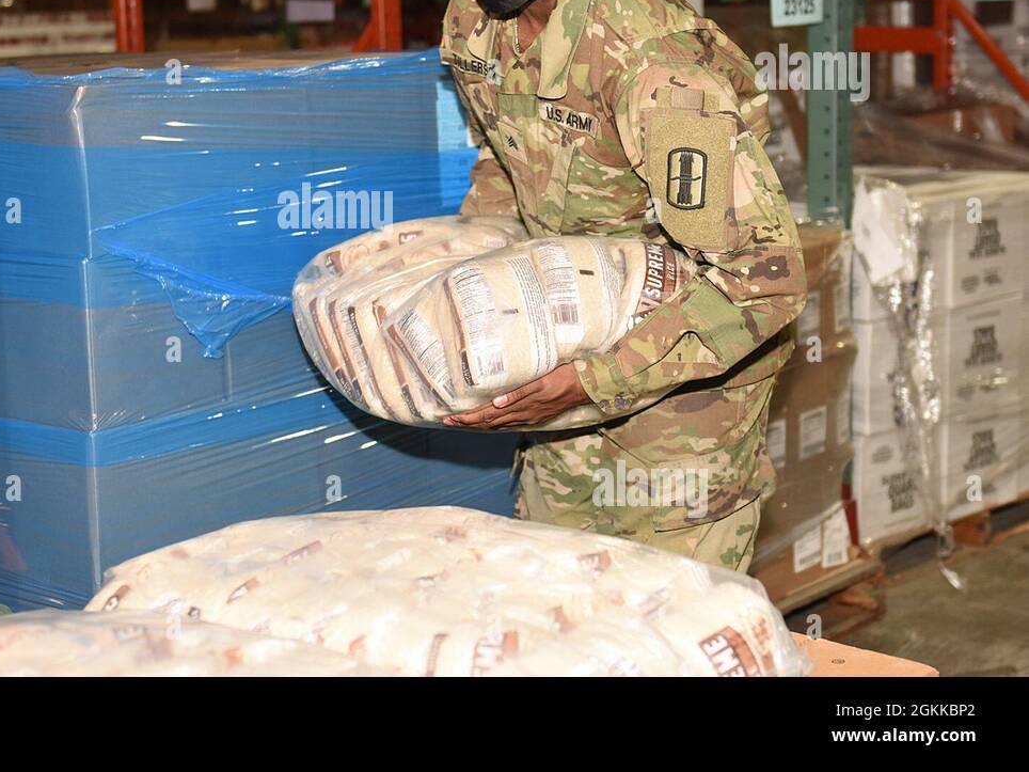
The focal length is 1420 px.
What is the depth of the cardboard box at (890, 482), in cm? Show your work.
Opposite edges: (892, 431), (892, 543)
Actual span ≈ 36.6 cm
Apparent span = 543 - 431 = 112 px
Distance from the camera = focal length * actual span / apparent span = 1420 * 36.6 / 112 = 464.0 cm
